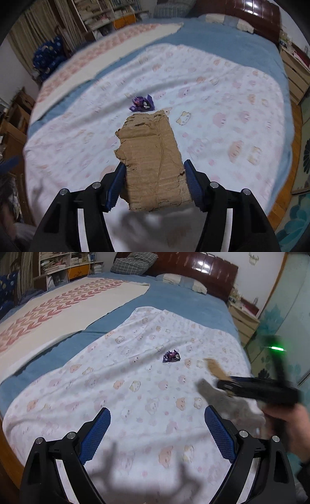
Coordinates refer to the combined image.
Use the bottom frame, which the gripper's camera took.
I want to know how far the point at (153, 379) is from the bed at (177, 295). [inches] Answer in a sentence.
Taking depth into account, the point at (153, 379) and the bed at (177, 295) are 33.0 inches apart.
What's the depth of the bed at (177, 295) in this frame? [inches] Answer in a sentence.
The camera is separated from the bed at (177, 295) by 32.5 inches.
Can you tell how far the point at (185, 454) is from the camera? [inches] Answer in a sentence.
The camera sees the point at (185, 454) at a depth of 6.6 inches.
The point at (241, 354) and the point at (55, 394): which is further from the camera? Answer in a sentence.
Checking the point at (241, 354) against the point at (55, 394), the farther from the camera turns out to be the point at (241, 354).
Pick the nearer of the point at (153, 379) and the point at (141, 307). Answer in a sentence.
Of the point at (153, 379) and the point at (141, 307), nearest the camera position is the point at (153, 379).
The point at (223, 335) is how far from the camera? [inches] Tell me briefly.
The point at (223, 335) sits 20.4 inches from the camera.
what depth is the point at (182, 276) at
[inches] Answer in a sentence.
The camera sees the point at (182, 276) at a depth of 46.3 inches.
